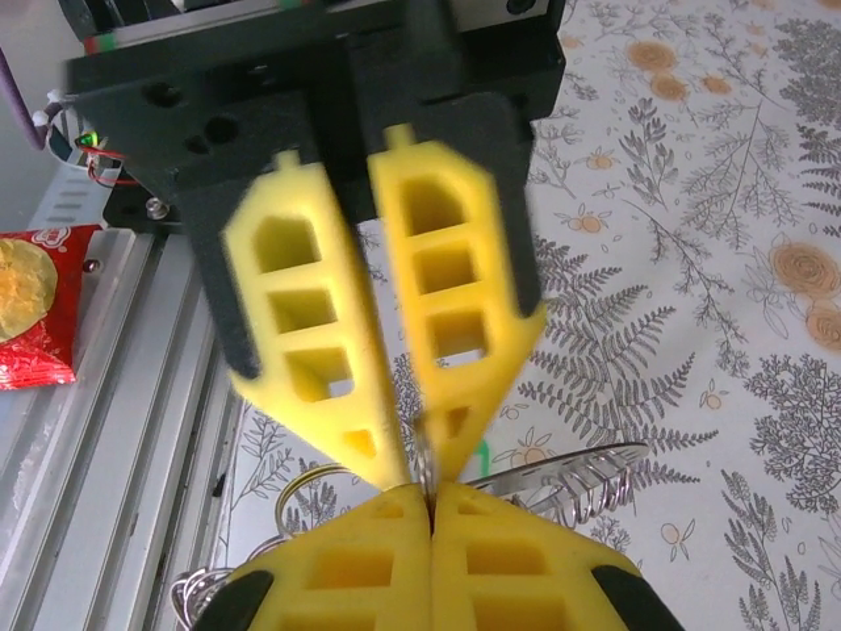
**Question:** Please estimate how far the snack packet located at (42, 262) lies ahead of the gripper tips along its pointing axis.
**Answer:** Approx. 18.5 centimetres

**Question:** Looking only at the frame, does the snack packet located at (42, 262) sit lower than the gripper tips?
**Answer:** No

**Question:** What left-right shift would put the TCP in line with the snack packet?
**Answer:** Left by 20.0 centimetres

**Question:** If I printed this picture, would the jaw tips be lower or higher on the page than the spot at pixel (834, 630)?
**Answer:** Higher

